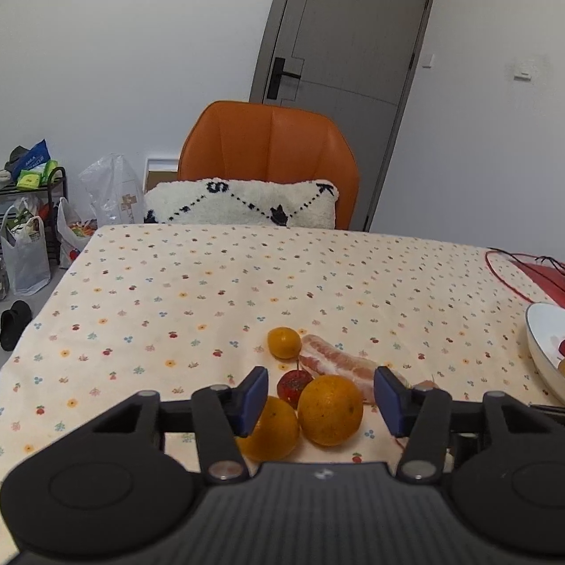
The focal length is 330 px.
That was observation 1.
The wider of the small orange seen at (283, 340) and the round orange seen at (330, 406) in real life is the round orange.
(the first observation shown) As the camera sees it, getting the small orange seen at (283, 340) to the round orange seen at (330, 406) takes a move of 1.3 in to the right, 1.2 in down and 2.5 in back.
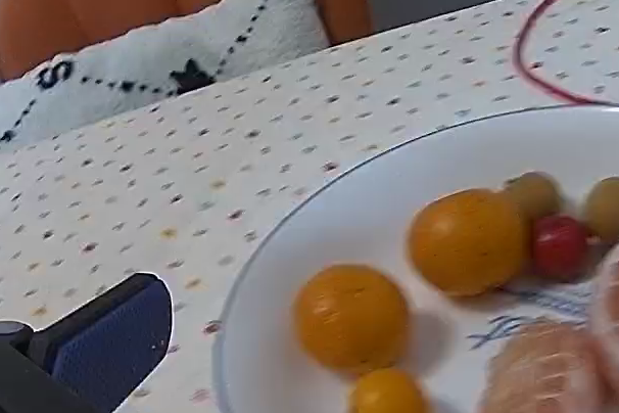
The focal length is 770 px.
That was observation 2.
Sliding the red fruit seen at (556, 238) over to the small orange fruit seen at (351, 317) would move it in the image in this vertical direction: down.
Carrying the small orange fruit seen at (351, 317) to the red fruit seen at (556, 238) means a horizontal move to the right in the frame.
